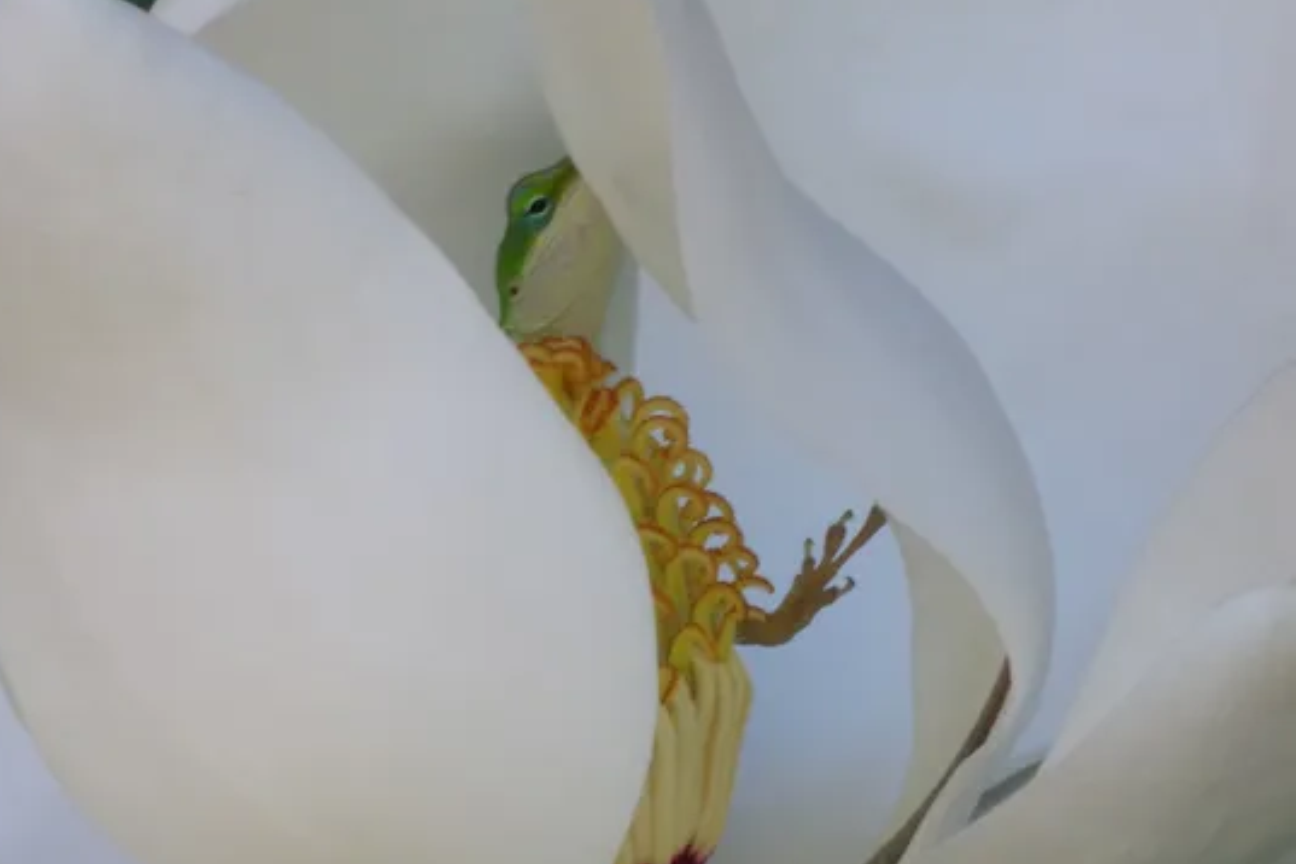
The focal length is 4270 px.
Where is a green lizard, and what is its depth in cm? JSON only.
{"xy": [575, 307], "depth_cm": 42.1}
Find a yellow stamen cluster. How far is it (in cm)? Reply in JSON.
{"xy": [662, 503], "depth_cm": 42.1}
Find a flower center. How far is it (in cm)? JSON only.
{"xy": [686, 648], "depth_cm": 41.4}
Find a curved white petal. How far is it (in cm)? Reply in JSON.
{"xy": [269, 515], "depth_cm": 34.8}
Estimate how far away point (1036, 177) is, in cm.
43.8
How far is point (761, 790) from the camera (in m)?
0.433
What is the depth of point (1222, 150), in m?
0.426
